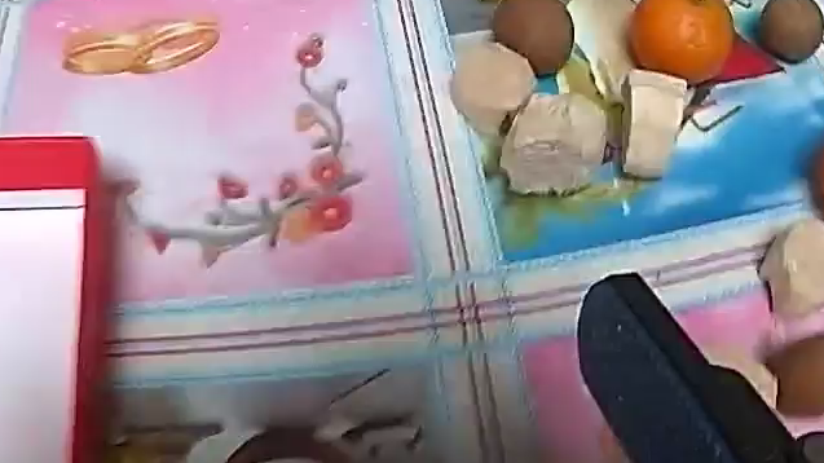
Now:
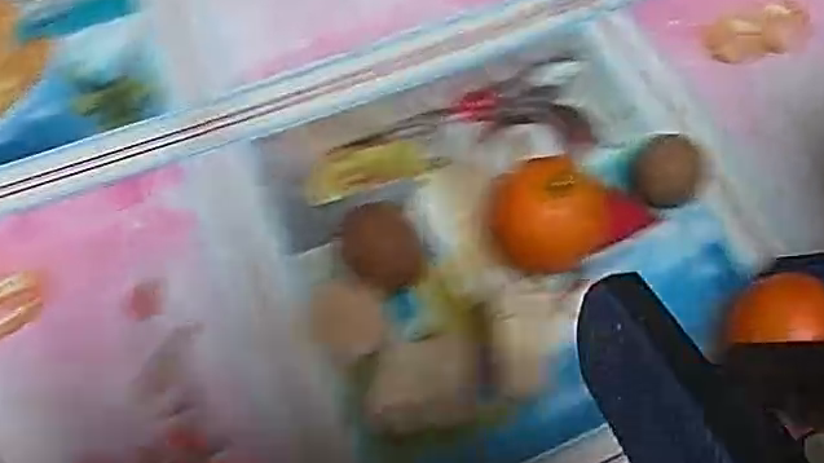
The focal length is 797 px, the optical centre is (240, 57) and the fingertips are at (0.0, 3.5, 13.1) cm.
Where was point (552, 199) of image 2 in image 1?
[689, 8]
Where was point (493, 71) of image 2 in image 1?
out of view
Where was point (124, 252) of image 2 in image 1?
[294, 14]
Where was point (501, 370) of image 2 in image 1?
[625, 153]
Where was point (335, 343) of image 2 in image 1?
[478, 108]
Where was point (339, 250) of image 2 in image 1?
[491, 36]
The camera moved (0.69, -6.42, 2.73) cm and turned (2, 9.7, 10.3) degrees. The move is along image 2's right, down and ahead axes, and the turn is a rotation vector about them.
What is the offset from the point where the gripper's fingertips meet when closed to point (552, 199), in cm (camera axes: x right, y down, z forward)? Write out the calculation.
Match in image 1: (689, 8)
Lens distortion: too large to triangulate
Depth by eye: about 19.7 cm
Right of the camera: about 8.3 cm
Down from the camera: about 3.8 cm
Offset = (right, down, depth) - fingertips = (8.3, 3.8, 19.7) - (0.0, 3.5, 13.1) = (8.3, 0.3, 6.6) cm
Would closing now pinch that exact spot? no
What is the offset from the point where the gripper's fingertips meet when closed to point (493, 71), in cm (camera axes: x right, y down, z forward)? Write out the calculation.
Match in image 1: out of view, so can't triangulate
Depth by eye: about 25.9 cm
Right of the camera: about 8.5 cm
Down from the camera: about 0.5 cm
Offset = (right, down, depth) - fingertips = (8.5, 0.5, 25.9) - (0.0, 3.5, 13.1) = (8.5, -3.0, 12.8) cm
Would closing now pinch that exact spot? no
